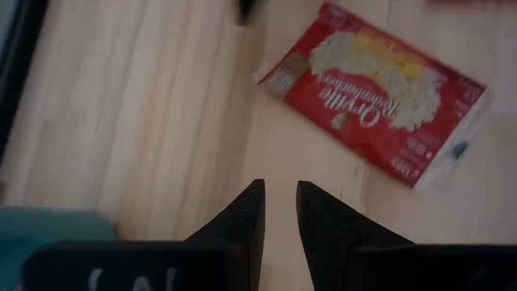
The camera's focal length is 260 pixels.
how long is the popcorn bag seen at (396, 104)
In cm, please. Approx. 17.2 cm.
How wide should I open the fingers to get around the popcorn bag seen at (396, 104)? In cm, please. Approx. 10.5 cm.
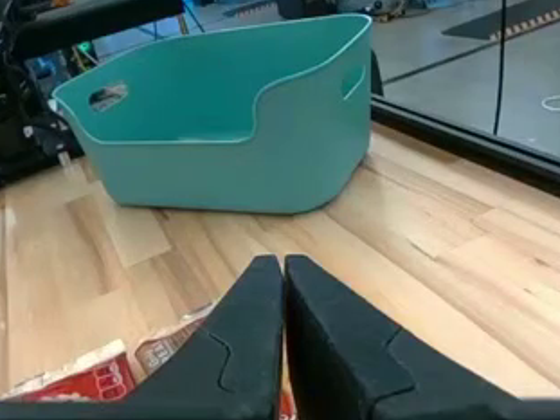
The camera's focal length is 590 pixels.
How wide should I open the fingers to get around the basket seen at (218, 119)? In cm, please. Approx. 25.8 cm.
